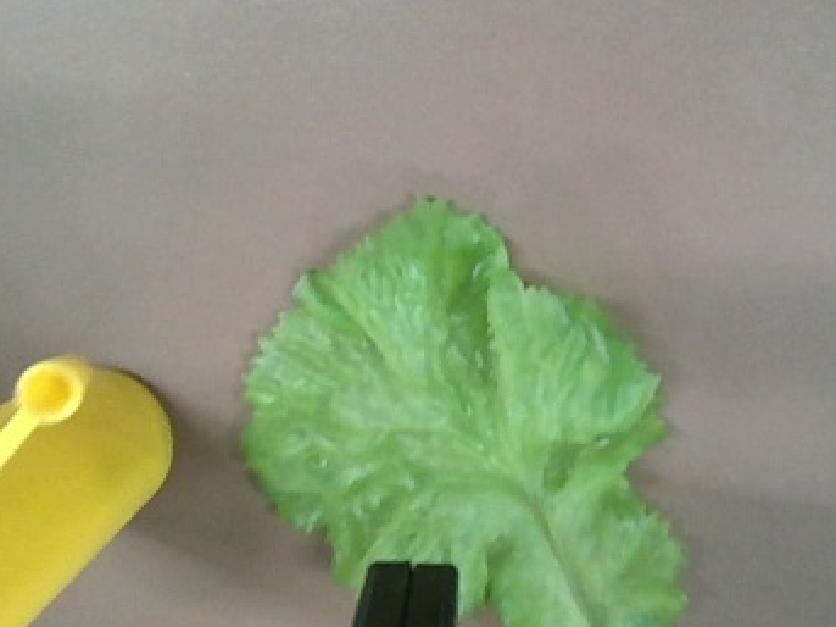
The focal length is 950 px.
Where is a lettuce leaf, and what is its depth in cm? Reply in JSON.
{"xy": [454, 411], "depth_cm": 26.2}
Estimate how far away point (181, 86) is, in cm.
26.8
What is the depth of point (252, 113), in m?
0.269
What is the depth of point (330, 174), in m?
0.270
